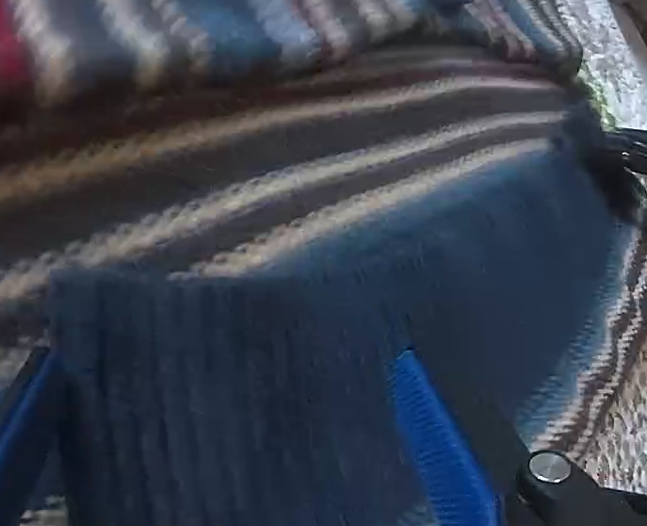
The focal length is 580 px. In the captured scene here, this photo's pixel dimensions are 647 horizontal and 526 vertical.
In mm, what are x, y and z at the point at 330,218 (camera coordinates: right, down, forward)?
(2, -15, 194)

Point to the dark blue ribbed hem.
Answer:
(232, 409)

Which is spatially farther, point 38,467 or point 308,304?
point 308,304

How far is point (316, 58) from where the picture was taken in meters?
0.202

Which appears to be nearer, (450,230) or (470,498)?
(470,498)

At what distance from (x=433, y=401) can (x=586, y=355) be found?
0.728 feet

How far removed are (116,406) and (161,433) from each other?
0.49 inches

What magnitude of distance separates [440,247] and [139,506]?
0.152 m

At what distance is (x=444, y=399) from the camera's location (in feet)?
0.329

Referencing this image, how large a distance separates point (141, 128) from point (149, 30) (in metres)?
0.030

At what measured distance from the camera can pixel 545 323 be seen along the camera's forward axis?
268 millimetres

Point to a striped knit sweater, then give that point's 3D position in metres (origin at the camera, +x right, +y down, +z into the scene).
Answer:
(6, 4), at (-0.082, -0.067, 0.123)

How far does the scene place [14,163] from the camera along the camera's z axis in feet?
0.412

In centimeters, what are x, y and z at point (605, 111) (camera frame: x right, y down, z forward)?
(28.2, -13.8, 50.6)

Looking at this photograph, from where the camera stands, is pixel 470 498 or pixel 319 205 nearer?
pixel 470 498

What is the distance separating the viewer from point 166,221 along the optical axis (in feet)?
0.498

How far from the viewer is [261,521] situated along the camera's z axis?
0.136 metres

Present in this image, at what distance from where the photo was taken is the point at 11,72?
4.48 inches

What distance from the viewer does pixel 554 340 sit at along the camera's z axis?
26.9 cm
